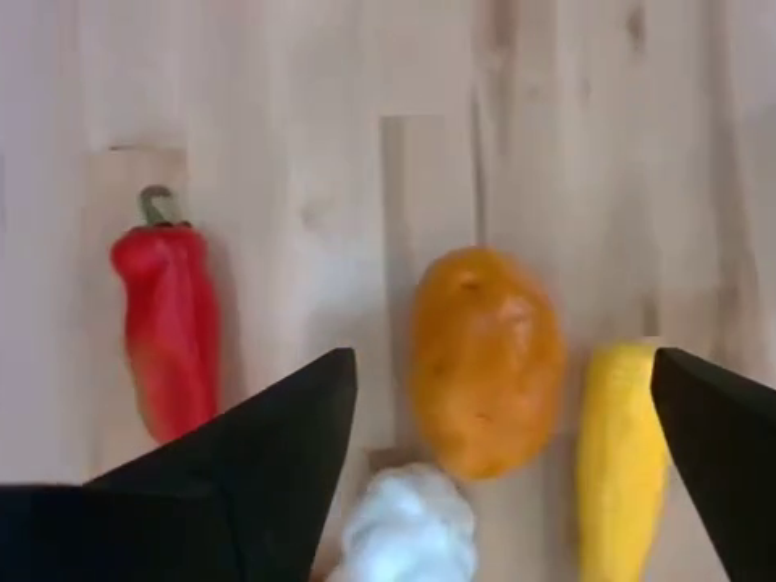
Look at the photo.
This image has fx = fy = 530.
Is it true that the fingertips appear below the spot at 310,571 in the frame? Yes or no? No.
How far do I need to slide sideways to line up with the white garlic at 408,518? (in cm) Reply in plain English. For the fingers to line up with the white garlic at 408,518, the hand should shift 3.4 centimetres to the left.
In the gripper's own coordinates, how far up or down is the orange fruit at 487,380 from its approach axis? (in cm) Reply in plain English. For the arm to point straight at the orange fruit at 487,380, its up/down shift in gripper coordinates is 4.4 centimetres down.
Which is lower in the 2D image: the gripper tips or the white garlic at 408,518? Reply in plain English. The white garlic at 408,518 is lower in the 2D image.
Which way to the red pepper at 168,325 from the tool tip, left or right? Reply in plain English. The red pepper at 168,325 is positioned to the gripper's left.
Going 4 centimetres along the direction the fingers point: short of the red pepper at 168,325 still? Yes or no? Yes
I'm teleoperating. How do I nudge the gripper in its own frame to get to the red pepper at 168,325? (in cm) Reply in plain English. Measured from the fingertips in the tool frame, the red pepper at 168,325 lies 12.7 centimetres to the left, 3.0 centimetres down and 9.0 centimetres forward.
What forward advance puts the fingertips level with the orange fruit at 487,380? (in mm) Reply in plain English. Moving straight along its axis, the tool tip reaches the level of the orange fruit at 487,380 after 74 millimetres.
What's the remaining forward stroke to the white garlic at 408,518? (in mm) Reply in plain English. The fingertips would draw level with the white garlic at 408,518 after a forward move of 64 millimetres.
